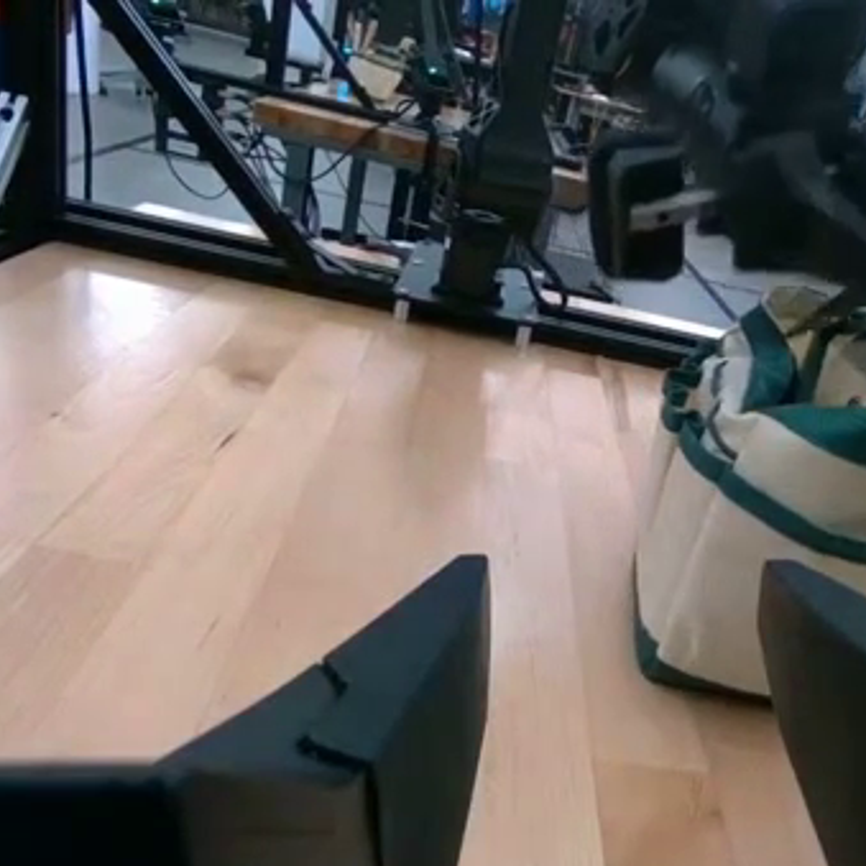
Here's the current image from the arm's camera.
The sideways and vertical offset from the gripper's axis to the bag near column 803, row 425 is 78 mm to the right and 38 mm down.
